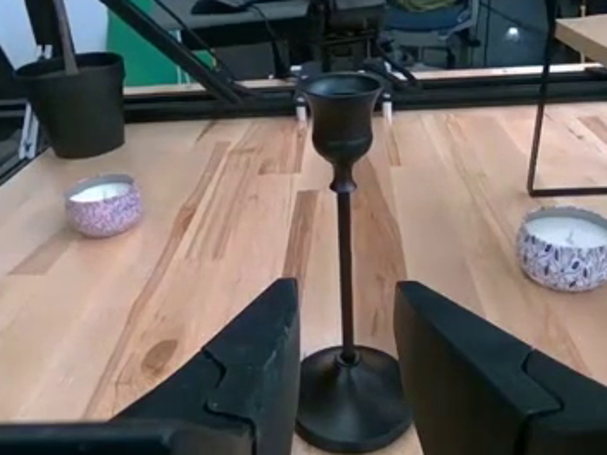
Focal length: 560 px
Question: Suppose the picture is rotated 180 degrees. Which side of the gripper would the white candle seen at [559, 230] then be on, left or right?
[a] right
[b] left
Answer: b

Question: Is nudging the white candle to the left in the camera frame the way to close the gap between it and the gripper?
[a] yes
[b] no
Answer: a

